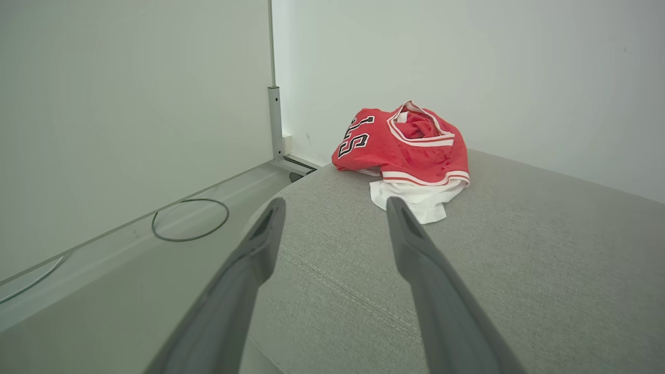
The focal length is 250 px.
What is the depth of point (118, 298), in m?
0.599
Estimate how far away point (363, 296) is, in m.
0.259
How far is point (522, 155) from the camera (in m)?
0.664
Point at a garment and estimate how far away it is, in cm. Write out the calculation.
Location: (405, 150)
Edge pixels: (351, 122), (457, 194)
Size in the image = sqrt((457 - 351)^2 + (194 - 122)^2) = 128 px
Physical size ≈ 20.3 cm
Depth = focal length * physical size / size in the image = 250 * 20.3 / 128 = 39.6 cm
